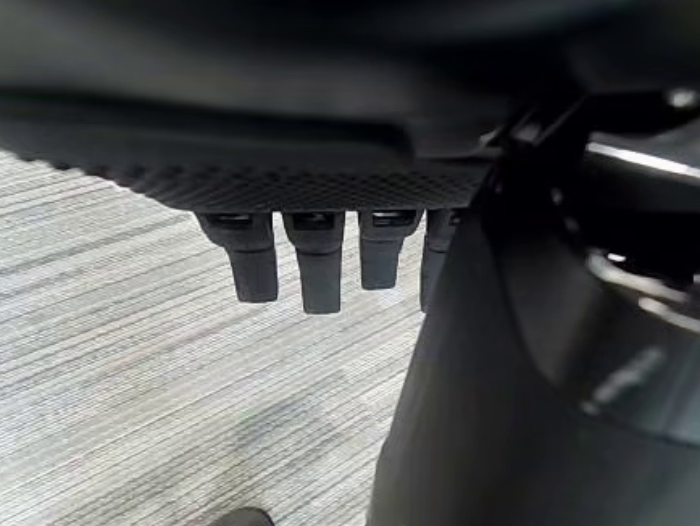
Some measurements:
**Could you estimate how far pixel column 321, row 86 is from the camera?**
Its depth is about 5.3 centimetres.

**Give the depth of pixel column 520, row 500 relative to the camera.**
About 5.8 centimetres from the camera.

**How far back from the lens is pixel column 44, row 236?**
57.8 centimetres.

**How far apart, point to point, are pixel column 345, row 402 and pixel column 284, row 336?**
Best guess: 11.0 centimetres.

